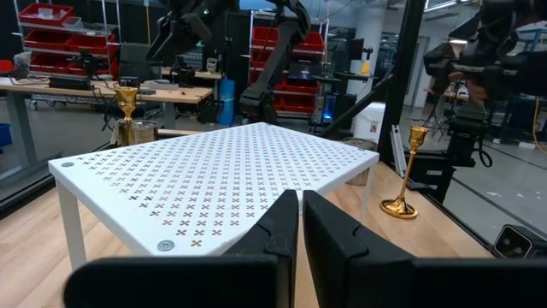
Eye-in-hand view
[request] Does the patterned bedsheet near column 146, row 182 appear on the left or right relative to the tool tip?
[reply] This image doesn't seem to have a patterned bedsheet in it.
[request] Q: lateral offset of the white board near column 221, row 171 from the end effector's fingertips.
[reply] 6.5 centimeters to the left.
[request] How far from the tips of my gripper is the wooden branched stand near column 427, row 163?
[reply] This image doesn't seem to have a wooden branched stand in it.
